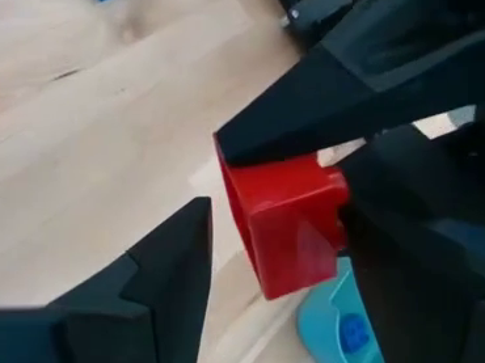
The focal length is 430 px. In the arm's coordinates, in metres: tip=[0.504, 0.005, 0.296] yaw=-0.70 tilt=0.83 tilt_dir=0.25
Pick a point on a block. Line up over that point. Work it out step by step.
Block: pixel (285, 223)
Going straight down, the gripper lands at: (274, 223)
Gap right in the picture ≈ -0.004 m
Gap up in the picture ≈ 0.000 m
Picture right, in the arm's axes = (cos(yaw), sin(yaw)) = (cos(-0.70), sin(-0.70)) = (0.765, -0.644)
Picture up, in the arm's axes = (-sin(yaw), cos(yaw)) = (0.644, 0.765)
Move = gap right · picture right + gap up · picture up = -0.004 · (0.765, -0.644) + 0.000 · (0.644, 0.765) = (-0.003, 0.003) m
Goal = tip + move = (0.504, 0.005) + (-0.003, 0.003) = (0.501, 0.008) m
Length of the move = √((-0.003)² + 0.003²) = 0.004 m
Lined up before moving (within 0.02 m)? 0.004 < 0.02, so yes
